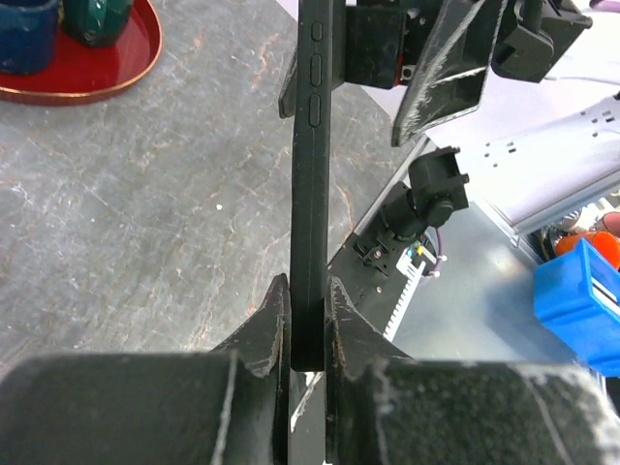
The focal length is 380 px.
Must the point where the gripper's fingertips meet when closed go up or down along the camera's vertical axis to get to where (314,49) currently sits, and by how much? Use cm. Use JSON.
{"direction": "up", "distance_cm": 8.0}

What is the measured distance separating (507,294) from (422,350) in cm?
27.5

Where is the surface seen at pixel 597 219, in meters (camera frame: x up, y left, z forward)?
(0.033, -0.628, 0.836)

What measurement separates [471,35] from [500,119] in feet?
1.944

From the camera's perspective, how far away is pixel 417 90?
0.614 ft

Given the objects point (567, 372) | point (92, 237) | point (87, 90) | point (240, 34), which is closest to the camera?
point (567, 372)

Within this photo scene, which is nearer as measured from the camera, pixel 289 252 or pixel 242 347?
pixel 242 347

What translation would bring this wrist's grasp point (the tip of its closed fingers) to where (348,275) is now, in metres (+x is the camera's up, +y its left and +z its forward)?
(-0.037, -0.046, 0.364)

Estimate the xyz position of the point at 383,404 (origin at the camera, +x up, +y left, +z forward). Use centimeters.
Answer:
(-1.4, -0.6, 3.1)

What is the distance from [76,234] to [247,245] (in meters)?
0.176

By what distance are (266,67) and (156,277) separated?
0.420 metres

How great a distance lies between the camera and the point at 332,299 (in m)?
0.111

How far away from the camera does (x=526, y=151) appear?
45.2 cm

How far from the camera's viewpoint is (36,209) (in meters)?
0.350

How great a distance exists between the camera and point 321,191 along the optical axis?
121mm

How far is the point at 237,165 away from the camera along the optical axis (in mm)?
503

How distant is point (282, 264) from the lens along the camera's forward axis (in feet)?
1.540

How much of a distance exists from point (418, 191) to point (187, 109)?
32.6 cm

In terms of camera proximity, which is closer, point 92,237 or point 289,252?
point 92,237

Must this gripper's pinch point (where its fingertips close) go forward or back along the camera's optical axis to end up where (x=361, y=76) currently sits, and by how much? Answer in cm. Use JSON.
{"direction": "forward", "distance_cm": 11.8}

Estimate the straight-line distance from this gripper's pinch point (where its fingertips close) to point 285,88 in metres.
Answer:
0.129

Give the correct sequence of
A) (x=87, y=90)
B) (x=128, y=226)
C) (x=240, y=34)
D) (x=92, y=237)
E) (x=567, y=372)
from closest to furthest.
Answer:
(x=567, y=372), (x=92, y=237), (x=128, y=226), (x=87, y=90), (x=240, y=34)

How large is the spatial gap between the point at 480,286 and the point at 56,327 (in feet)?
2.037

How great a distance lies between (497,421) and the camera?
0.030m

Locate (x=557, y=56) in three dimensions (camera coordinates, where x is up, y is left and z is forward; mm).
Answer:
(145, -198, 306)

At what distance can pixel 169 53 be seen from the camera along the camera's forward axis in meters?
0.531
